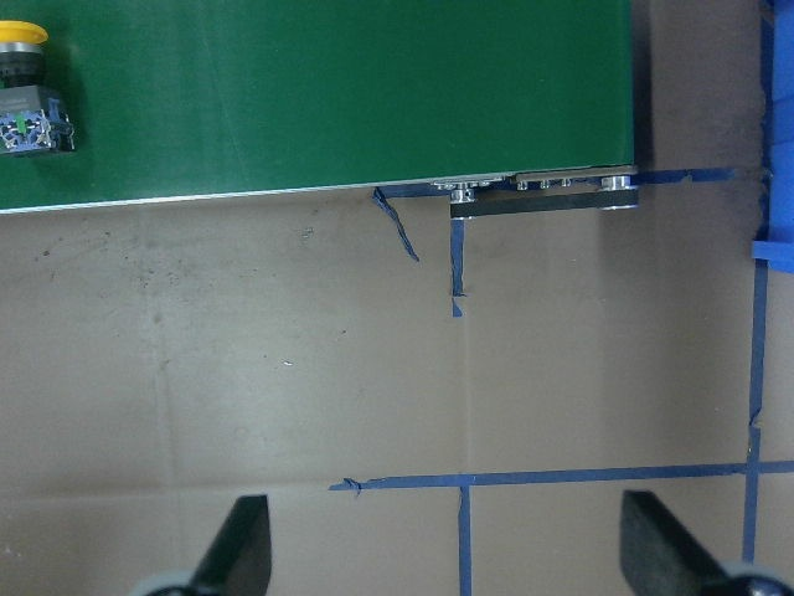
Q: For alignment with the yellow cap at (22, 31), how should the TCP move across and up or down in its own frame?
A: 25.0 cm to the left and 20.2 cm up
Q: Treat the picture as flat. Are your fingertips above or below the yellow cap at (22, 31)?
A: below
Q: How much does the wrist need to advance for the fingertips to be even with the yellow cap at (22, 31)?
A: 22.2 cm
